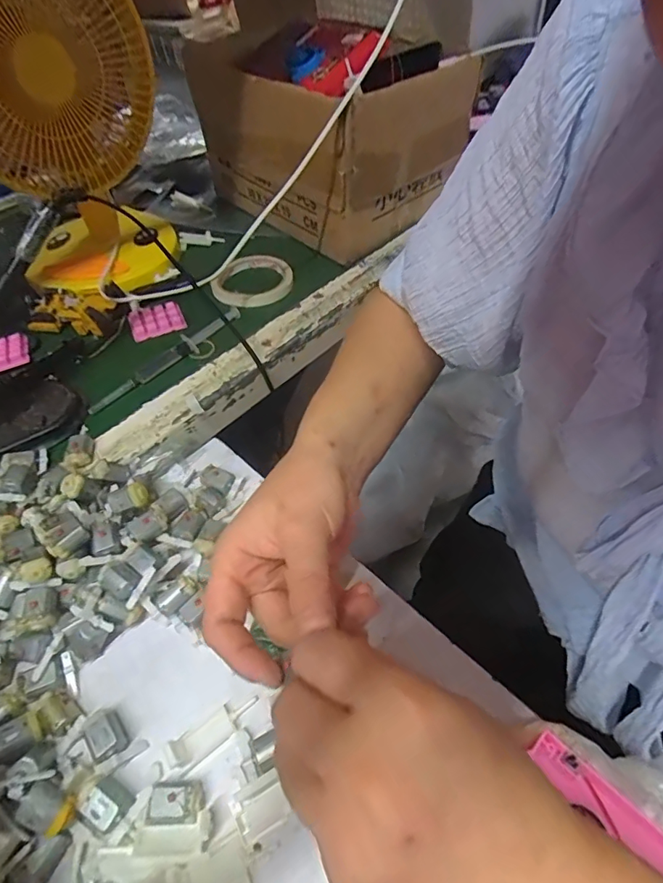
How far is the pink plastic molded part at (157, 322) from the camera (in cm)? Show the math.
Edge pixels: (130, 328), (182, 313)
Physical span ≈ 6.3 cm
Span in the image = √((182 − 130)² + (328 − 313)²) = 54 px
Focal length ≈ 480 px
Distance = focal length × physical span / span in the image = 480 × 6.3 / 54 = 56.0 cm
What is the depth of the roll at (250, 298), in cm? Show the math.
Edge pixels: (210, 285), (293, 278)
Physical span ≈ 10.4 cm
Span in the image = √((293 − 210)² + (285 − 278)²) = 83 px
Distance = focal length × physical span / span in the image = 480 × 10.4 / 83 = 60.1 cm
